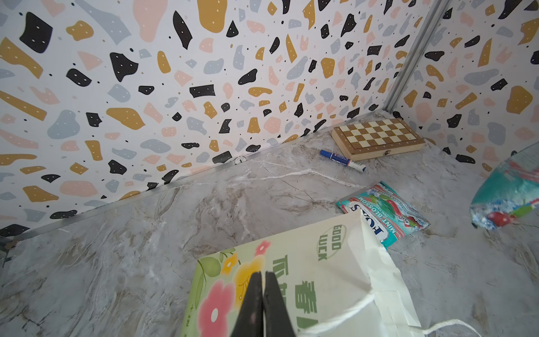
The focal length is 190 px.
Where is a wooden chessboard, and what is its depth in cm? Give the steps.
Position in the image: (371, 139)
Edges: (337, 144), (416, 133)
Size in the image = sqrt((416 - 337)^2 + (144 - 133)^2) = 80 px
Actual size: about 24.9 cm
Distance = focal length * actual size / size in the image = 190 * 24.9 / 80 = 59.1 cm
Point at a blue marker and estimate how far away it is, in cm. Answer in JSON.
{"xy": [337, 158], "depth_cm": 54.1}
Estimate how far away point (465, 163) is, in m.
0.595
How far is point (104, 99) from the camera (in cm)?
34.3
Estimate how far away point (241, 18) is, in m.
0.356
